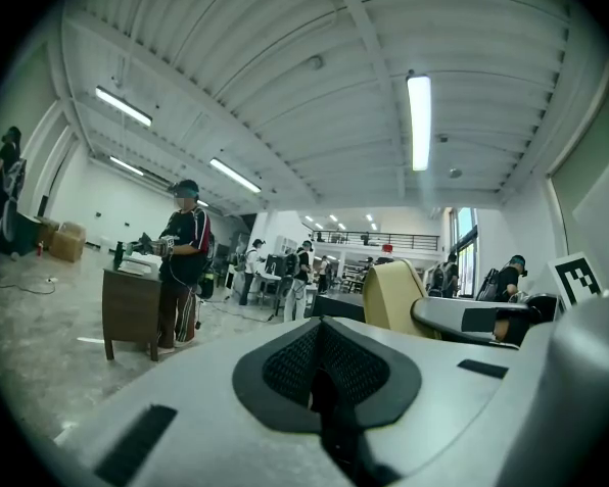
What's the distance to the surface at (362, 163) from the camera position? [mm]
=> 2226 mm.
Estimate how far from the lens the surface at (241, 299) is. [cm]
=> 344.4 cm.
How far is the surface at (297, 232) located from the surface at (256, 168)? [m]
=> 2.838 m.
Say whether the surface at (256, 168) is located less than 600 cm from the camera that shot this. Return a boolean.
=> True
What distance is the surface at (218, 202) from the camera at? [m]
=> 4.869 m.
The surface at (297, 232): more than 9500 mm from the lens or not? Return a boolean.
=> False
